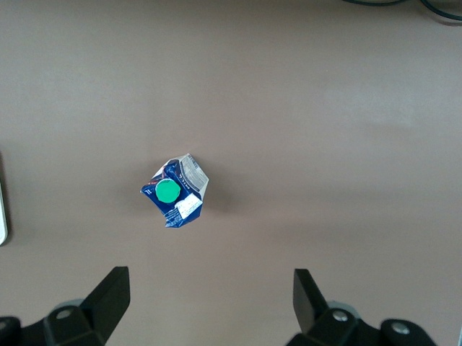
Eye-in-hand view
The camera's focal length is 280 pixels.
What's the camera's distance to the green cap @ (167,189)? The green cap @ (167,189) sits about 38 cm away.
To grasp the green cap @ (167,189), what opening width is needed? Something like 3 cm.
